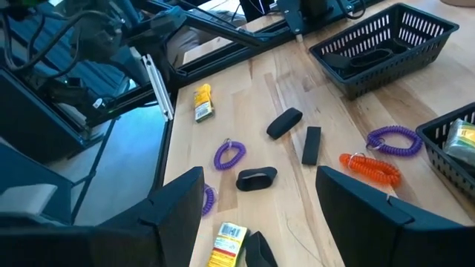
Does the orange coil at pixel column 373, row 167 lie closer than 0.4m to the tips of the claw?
yes
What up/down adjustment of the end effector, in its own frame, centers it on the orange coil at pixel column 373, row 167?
down 0.078m
